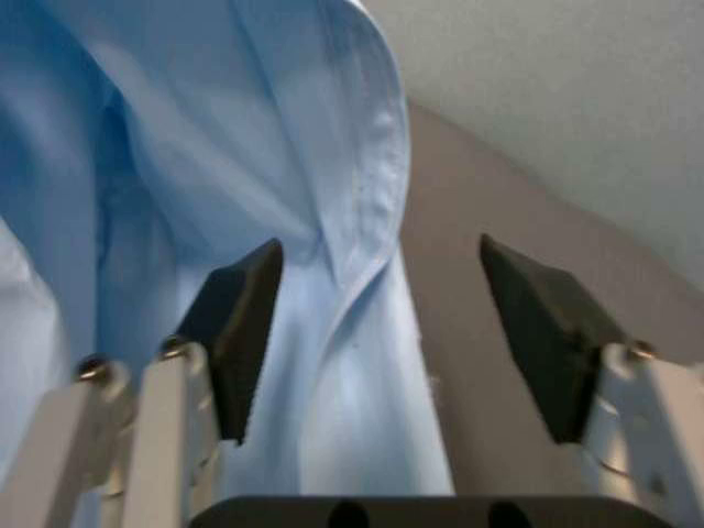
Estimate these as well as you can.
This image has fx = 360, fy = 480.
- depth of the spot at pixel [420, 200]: 33 centimeters
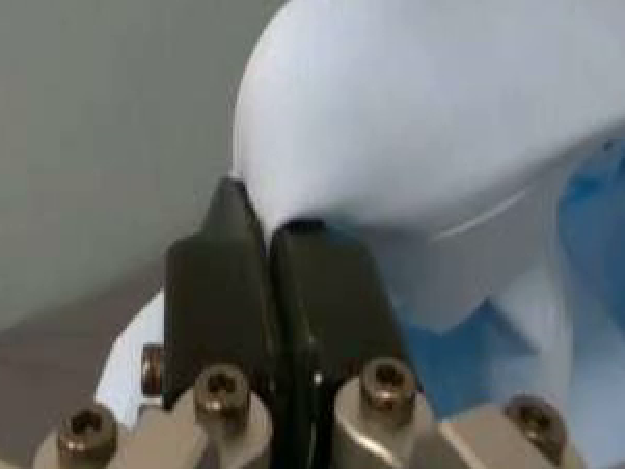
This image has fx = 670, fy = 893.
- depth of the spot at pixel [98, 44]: 45 centimeters
